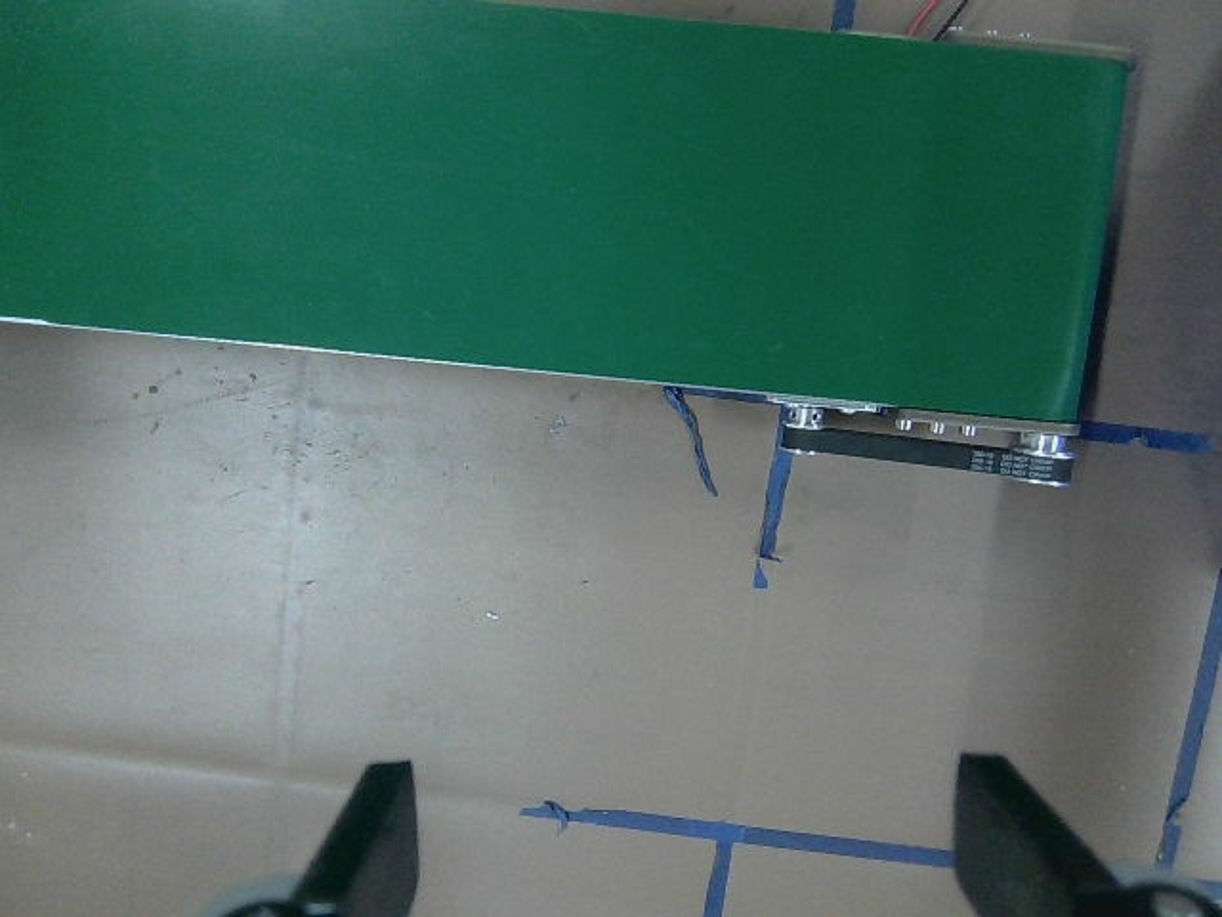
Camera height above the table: 45.7 cm
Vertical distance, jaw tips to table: 30.5 cm
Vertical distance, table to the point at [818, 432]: 5.1 cm
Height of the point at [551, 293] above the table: 7.2 cm
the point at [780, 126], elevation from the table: 7.1 cm
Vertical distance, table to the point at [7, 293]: 7.2 cm
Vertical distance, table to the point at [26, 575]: 0.0 cm
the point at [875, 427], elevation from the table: 5.9 cm
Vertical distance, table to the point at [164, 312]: 7.2 cm
